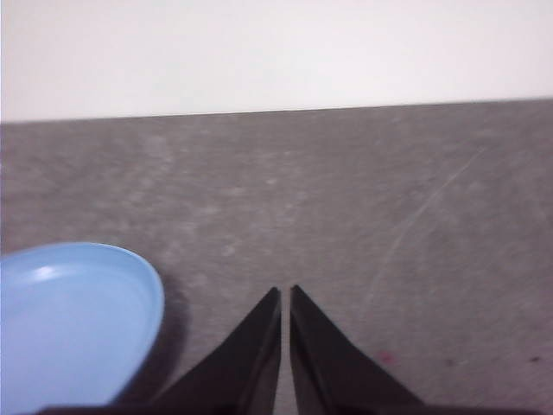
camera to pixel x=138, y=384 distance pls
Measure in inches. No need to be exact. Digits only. 10
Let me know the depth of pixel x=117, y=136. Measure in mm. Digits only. 652
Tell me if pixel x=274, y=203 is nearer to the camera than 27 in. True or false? True
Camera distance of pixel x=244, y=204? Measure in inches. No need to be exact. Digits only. 17
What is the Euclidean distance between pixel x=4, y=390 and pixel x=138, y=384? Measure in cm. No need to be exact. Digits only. 8
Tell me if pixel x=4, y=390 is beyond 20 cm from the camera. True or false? True
